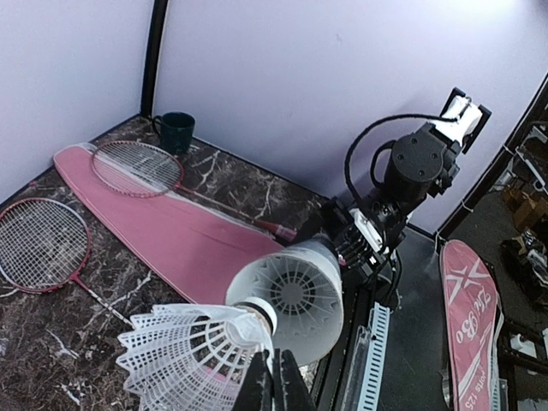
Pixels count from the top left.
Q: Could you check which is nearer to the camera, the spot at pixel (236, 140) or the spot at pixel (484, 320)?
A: The spot at pixel (484, 320)
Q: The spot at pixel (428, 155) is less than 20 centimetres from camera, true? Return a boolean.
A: False
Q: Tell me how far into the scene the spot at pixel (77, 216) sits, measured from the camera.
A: About 50.4 centimetres
